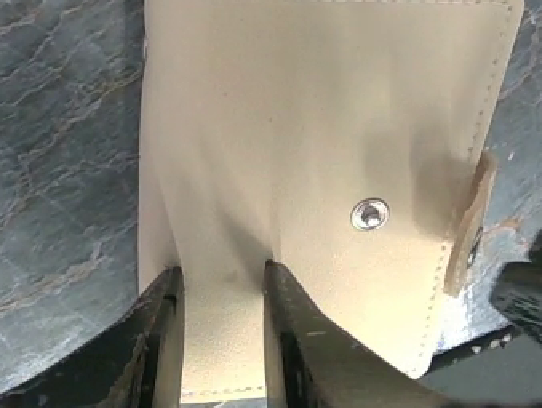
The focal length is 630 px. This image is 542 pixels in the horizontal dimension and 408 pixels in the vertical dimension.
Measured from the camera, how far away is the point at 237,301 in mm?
153

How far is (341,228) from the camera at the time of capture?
0.487 ft

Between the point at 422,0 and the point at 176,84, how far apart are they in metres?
0.052

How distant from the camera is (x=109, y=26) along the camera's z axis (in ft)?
0.420

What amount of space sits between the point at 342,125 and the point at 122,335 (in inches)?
2.58

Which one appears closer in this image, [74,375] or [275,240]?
[74,375]

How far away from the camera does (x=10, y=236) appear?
0.138 meters

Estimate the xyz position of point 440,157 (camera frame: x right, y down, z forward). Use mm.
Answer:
(38, -11, 145)

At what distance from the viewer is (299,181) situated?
14.0 cm

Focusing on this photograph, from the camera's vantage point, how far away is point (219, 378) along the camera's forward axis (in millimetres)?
163

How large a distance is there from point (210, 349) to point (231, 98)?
0.066m

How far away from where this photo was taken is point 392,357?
0.571 feet

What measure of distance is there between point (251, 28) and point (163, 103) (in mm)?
23

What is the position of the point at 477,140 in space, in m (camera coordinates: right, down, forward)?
(0.046, -0.014, 0.145)

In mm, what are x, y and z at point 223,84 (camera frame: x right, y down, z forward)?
(-10, -24, 127)

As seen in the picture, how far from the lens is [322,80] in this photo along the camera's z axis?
0.426 ft

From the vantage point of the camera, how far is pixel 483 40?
0.133 meters

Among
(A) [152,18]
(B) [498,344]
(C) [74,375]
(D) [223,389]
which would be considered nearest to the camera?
(C) [74,375]

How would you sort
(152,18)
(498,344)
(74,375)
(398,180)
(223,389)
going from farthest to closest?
(498,344) → (223,389) → (398,180) → (152,18) → (74,375)

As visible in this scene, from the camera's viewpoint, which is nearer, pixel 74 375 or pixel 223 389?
pixel 74 375

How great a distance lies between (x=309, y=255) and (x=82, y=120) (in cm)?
6.1

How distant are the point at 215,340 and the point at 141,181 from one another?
45 millimetres
